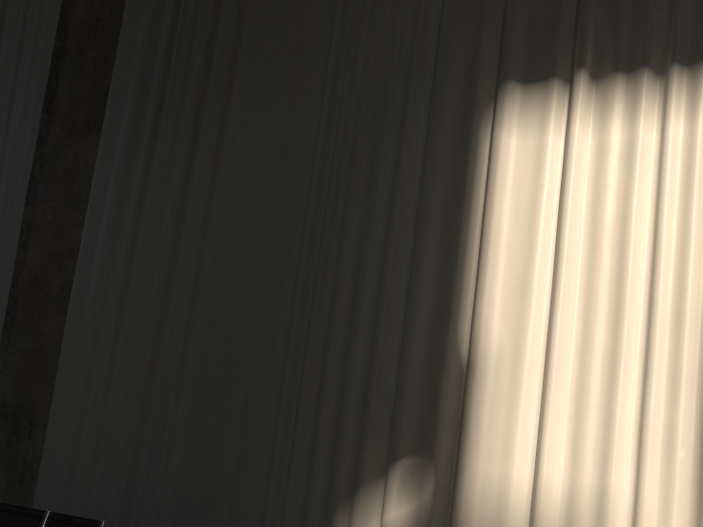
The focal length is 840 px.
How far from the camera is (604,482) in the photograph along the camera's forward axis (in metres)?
5.27

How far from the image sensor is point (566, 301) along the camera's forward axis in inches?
226

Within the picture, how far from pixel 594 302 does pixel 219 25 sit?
457cm

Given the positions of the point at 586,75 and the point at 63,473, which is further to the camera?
the point at 63,473

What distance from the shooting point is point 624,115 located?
5.97 metres

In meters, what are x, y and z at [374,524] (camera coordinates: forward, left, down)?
(6.07, -0.17, 1.94)

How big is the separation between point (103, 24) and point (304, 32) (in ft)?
9.08

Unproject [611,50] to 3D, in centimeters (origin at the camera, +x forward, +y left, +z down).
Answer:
(614, -186, -152)

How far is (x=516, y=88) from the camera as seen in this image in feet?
21.1

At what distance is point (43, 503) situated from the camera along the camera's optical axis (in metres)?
7.64

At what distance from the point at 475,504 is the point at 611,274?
1839mm

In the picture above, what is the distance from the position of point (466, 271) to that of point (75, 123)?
16.0 feet

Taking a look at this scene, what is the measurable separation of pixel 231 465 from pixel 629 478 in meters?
3.17

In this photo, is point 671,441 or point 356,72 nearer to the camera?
point 671,441

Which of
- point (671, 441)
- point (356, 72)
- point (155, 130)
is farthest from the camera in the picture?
point (155, 130)

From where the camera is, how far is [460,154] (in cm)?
651

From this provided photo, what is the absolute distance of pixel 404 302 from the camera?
21.2 feet

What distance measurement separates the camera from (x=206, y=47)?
810 centimetres

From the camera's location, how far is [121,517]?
7.10 m

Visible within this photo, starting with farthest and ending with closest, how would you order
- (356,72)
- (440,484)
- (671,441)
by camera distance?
(356,72) > (440,484) > (671,441)

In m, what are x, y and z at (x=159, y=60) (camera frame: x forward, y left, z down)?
(8.36, 1.83, -1.92)

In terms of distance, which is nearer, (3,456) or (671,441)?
(671,441)

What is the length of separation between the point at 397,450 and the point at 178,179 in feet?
11.0
